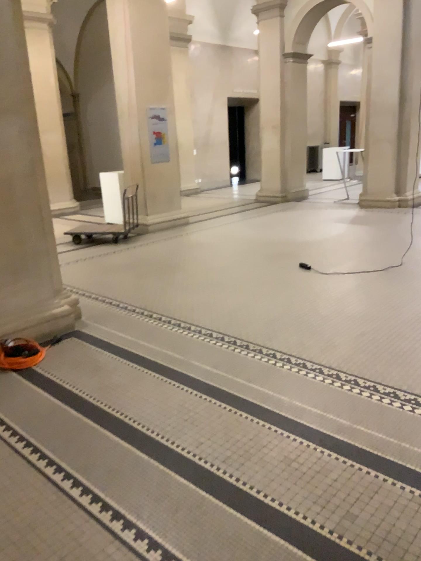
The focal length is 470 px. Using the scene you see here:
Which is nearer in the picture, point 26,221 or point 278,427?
point 278,427

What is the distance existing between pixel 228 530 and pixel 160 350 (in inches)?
71.1

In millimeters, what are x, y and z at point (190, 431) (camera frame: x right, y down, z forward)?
(-102, 856, 2559)

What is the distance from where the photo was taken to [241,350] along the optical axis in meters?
3.51

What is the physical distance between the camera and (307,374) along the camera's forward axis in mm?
3107

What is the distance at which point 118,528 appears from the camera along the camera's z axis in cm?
194

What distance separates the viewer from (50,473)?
90.4 inches

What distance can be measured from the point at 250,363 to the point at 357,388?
0.74 m

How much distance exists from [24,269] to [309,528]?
2900 mm

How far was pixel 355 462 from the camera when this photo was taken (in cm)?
226

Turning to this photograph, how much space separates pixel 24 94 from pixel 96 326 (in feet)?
6.39

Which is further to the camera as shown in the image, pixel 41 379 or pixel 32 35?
pixel 32 35

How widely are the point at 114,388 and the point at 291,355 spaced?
127cm

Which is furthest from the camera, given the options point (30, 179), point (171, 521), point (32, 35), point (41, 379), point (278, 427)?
point (32, 35)

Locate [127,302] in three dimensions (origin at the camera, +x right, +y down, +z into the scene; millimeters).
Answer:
(-810, 276, 4633)

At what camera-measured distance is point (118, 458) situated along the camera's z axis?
2.38 m

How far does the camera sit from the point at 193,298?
466 cm

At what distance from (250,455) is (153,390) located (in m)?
0.90

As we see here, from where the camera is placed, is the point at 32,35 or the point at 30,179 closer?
the point at 30,179

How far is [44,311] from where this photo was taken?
3.91 m

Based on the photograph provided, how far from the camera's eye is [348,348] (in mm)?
3451

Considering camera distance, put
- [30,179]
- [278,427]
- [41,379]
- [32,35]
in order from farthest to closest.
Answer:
1. [32,35]
2. [30,179]
3. [41,379]
4. [278,427]

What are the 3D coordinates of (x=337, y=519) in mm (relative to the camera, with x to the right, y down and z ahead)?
(523, 1001, 1923)
